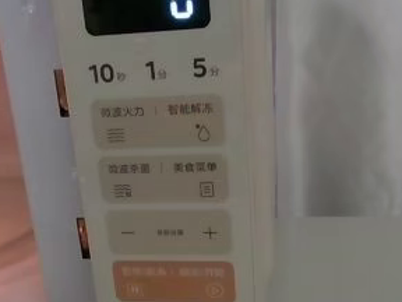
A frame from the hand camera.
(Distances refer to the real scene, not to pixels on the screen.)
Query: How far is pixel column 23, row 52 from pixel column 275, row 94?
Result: 374 mm
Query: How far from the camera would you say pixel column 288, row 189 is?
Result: 606 mm
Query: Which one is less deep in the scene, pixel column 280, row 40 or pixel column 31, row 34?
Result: Pixel column 31, row 34
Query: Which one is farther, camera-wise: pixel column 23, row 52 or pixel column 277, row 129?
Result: Pixel column 277, row 129
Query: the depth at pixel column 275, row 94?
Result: 574 mm
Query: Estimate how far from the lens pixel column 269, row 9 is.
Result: 542 mm
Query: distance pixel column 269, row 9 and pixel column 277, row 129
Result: 125 mm
